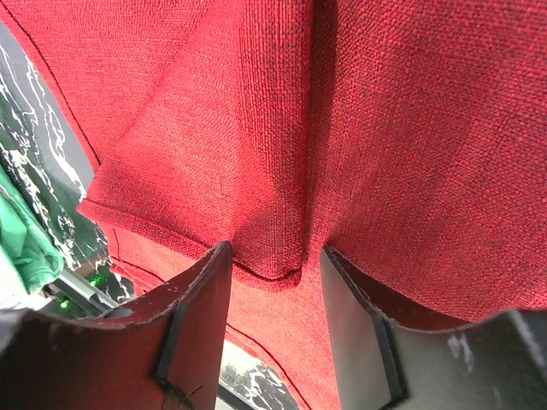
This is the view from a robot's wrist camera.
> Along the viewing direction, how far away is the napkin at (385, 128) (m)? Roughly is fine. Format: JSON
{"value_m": 0.10}
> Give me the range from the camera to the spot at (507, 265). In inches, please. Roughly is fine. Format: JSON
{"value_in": 4}
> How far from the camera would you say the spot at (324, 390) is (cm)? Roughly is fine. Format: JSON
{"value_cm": 20}
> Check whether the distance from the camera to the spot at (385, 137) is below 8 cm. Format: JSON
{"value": false}
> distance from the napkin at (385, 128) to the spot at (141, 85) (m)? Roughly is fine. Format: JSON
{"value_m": 0.11}
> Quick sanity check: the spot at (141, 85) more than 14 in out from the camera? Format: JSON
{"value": false}
